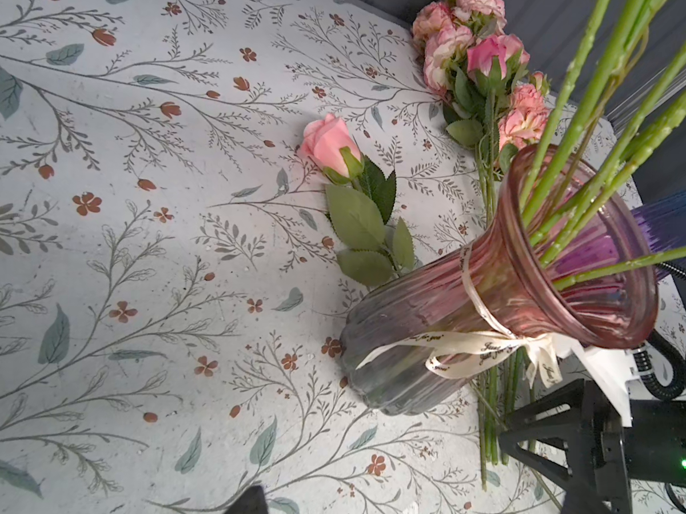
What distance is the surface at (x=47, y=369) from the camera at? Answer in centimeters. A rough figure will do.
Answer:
About 26 centimeters.
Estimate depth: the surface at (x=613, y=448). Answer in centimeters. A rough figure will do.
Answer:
It's 23 centimeters away.
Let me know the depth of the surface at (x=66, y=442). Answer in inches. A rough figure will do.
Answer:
That's 10 inches.
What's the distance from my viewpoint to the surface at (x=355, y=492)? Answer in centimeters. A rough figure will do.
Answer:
About 28 centimeters from the camera.
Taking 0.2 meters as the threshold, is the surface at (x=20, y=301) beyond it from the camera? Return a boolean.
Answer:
True
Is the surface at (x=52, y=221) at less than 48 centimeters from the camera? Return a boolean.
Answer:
True
